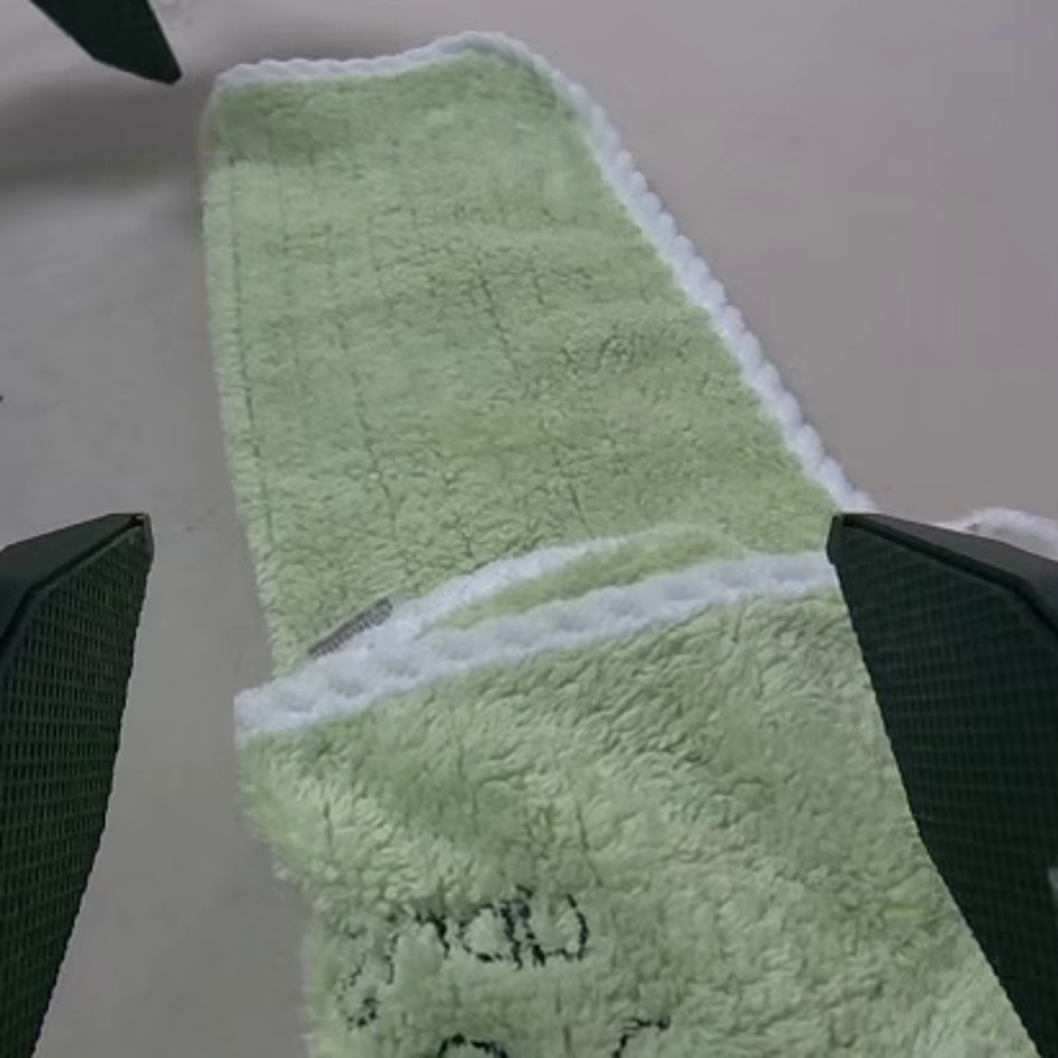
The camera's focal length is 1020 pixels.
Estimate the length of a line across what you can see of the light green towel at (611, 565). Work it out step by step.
Actual span: about 11.5 cm
Edges: (277, 658), (859, 498)
Span in the image = sqrt((859 - 277)^2 + (658 - 498)^2) = 604 px
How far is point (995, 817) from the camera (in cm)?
7.5
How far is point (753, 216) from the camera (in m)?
0.274
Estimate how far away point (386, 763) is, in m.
0.141
